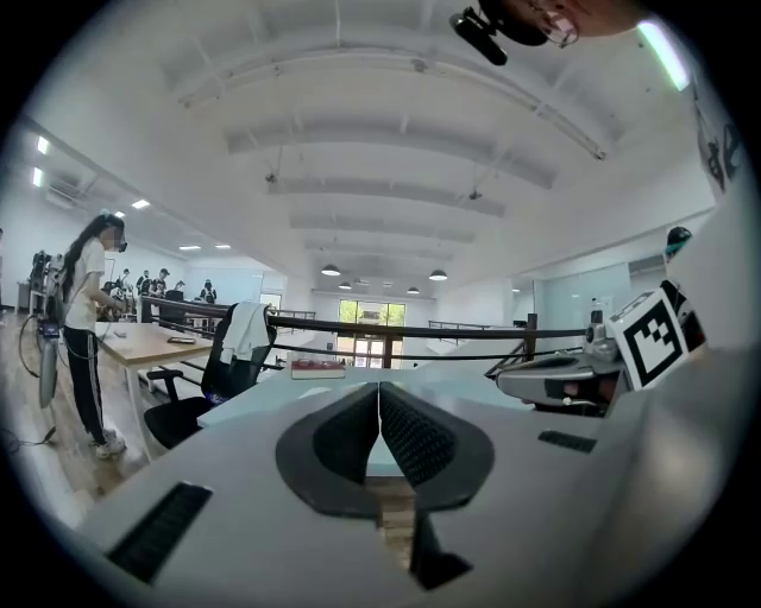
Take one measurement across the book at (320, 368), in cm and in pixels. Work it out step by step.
Physical size ~ 26.7 cm
Endpoints: (291, 370), (344, 368)
Size in the image = sqrt((344 - 291)**2 + (370 - 368)**2) = 53 px
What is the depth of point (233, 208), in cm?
251.6
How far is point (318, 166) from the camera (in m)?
2.857
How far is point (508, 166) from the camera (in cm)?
228.0
